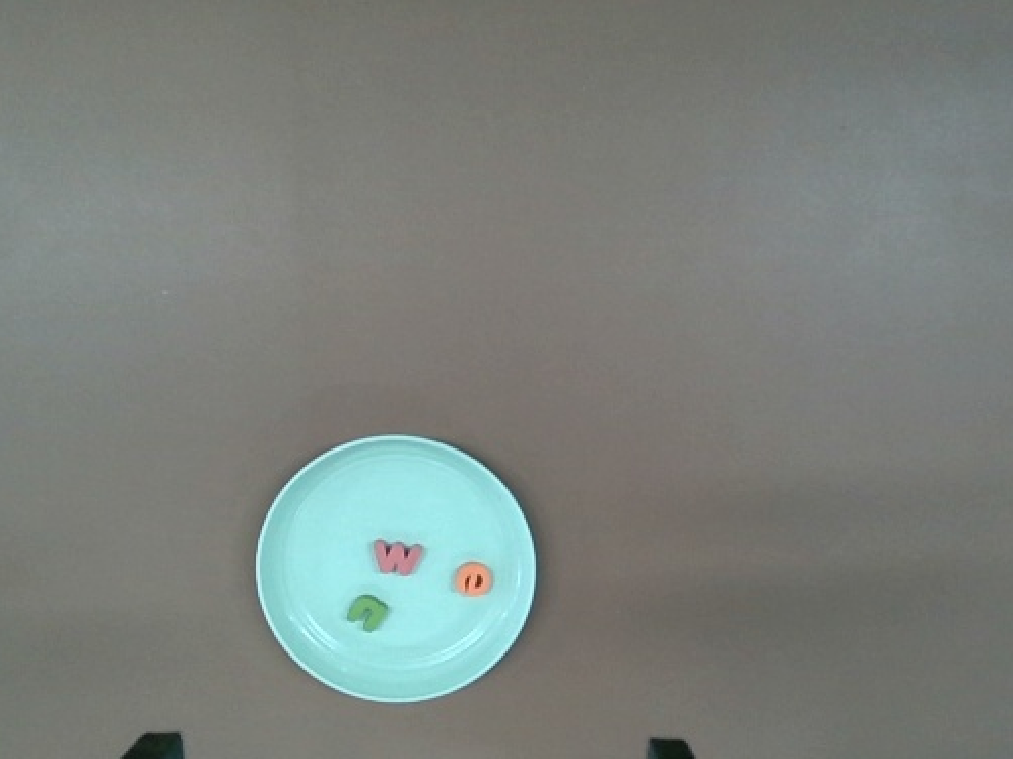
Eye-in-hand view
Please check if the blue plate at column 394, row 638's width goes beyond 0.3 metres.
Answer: no
